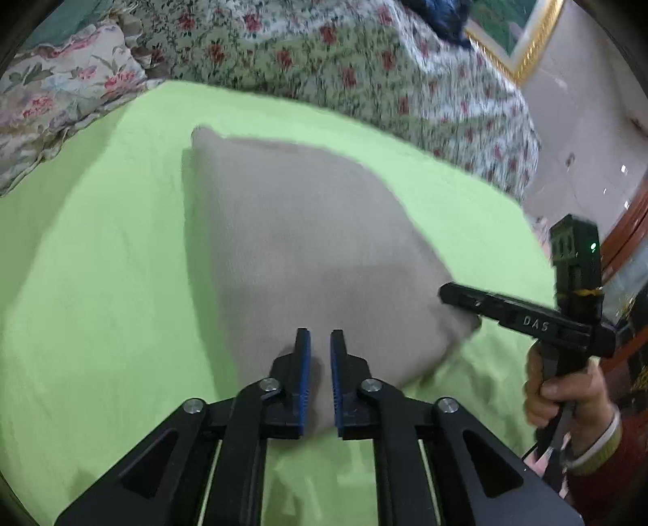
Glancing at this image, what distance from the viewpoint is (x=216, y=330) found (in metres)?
0.168

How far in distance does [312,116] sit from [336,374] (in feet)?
1.596

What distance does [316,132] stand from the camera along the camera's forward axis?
1.301 ft

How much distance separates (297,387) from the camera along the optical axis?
80 millimetres

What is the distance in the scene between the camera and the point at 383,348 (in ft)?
0.550

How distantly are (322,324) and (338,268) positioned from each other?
0.155 feet

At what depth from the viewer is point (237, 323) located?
137 mm

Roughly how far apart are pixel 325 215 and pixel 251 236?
0.231ft

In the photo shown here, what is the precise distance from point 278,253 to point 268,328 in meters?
0.052

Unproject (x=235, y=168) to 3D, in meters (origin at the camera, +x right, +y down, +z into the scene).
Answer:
(-0.074, -0.093, 0.200)

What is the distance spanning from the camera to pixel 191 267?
186mm

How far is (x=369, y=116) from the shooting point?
0.498 meters

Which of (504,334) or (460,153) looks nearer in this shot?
(504,334)

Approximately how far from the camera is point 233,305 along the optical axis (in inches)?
5.58

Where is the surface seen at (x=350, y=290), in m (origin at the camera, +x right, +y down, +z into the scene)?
(0.023, 0.012, 0.178)

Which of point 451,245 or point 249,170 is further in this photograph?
point 451,245

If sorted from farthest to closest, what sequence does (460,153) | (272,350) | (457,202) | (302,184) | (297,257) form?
(460,153) > (457,202) > (302,184) > (297,257) > (272,350)

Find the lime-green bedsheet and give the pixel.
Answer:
(101, 283)
